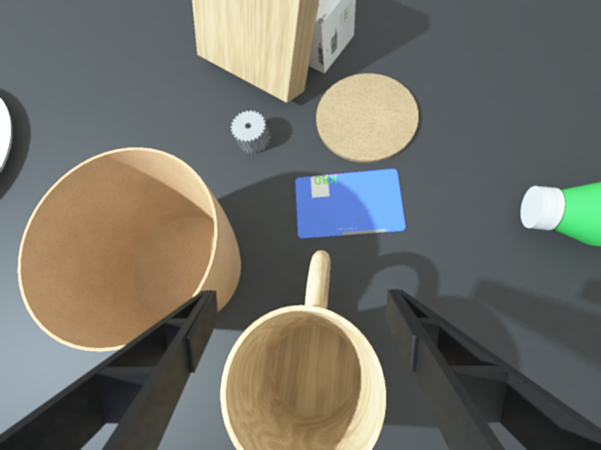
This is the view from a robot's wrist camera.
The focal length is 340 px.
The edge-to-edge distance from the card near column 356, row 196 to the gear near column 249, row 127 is 1.6 inches.
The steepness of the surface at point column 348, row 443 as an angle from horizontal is 87 deg.
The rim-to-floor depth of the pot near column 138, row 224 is 3.6 inches.
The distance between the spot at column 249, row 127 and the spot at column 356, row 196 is 4.4 inches.
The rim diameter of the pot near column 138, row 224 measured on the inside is 4.5 inches.
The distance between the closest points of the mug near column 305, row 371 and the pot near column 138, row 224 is 1.2 inches.
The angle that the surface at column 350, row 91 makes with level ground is 0 deg.
